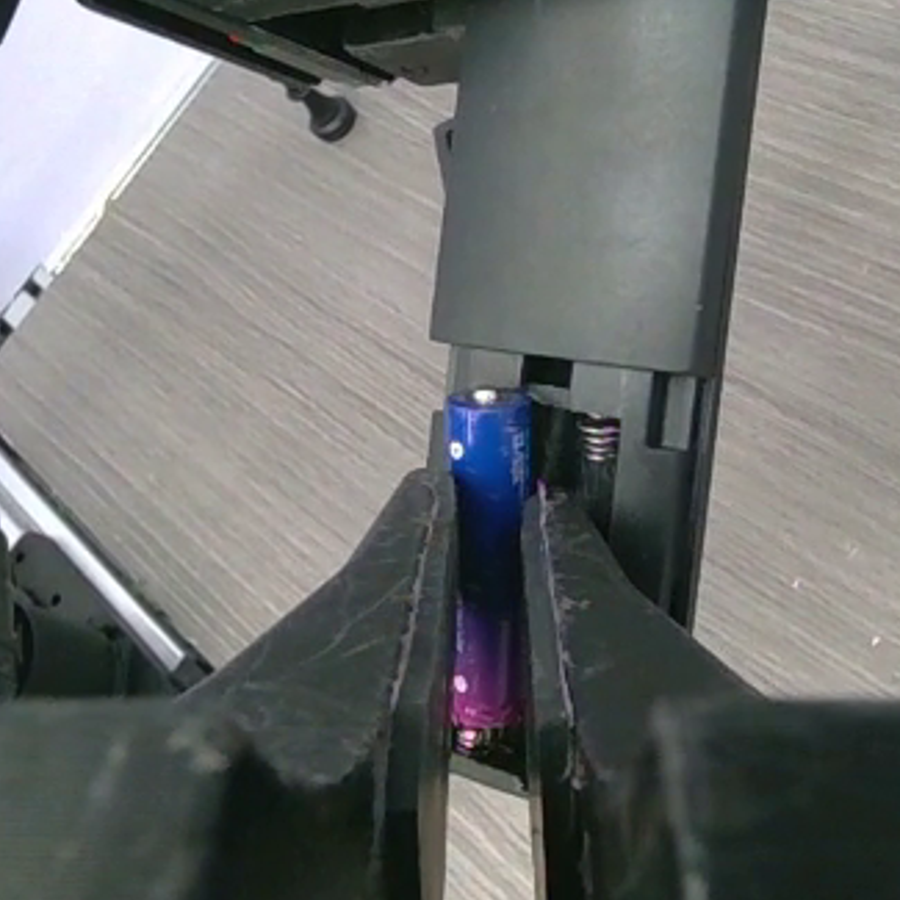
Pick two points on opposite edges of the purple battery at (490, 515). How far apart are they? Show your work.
Physical size ≈ 3.8 cm
Opposite edges: (488, 388), (495, 729)
Size in the image = √((495 - 488)² + (729 - 388)²) = 341 px
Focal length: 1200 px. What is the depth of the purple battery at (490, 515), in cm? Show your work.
Distance from the camera = focal length × physical size / size in the image = 1200 × 3.8 / 341 = 13.4 cm
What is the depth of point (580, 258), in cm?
14.0
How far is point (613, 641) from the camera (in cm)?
9.4
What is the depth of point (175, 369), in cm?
62.7
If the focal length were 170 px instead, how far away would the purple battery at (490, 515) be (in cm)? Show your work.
Distance from the camera = focal length × physical size / size in the image = 170 × 3.8 / 341 = 1.9 cm
